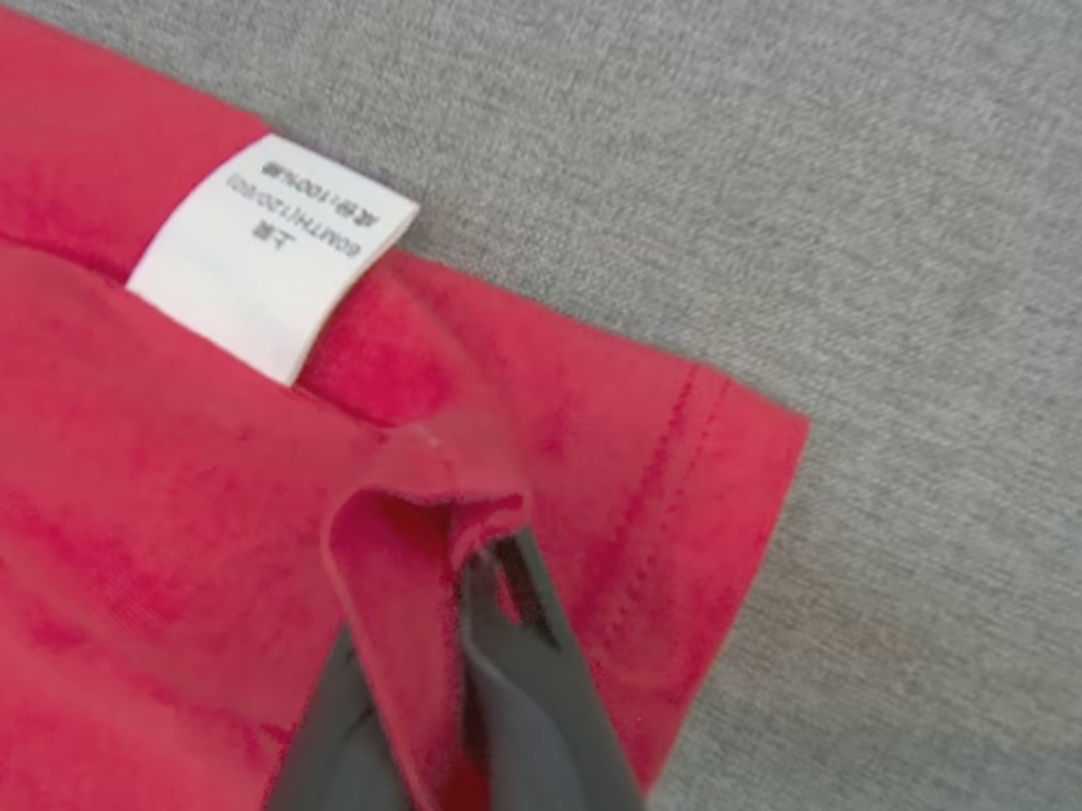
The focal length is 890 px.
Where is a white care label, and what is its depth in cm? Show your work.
Location: (274, 252)
Opposite edges: (210, 339), (328, 161)
Size in the image = sqrt((328 - 210)**2 + (339 - 161)**2) = 214 px
Physical size ~ 3.1 cm
Depth = focal length * physical size / size in the image = 890 * 3.1 / 214 = 12.9 cm
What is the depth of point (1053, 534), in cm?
12.0
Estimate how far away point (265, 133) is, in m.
0.136
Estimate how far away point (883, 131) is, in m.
0.121
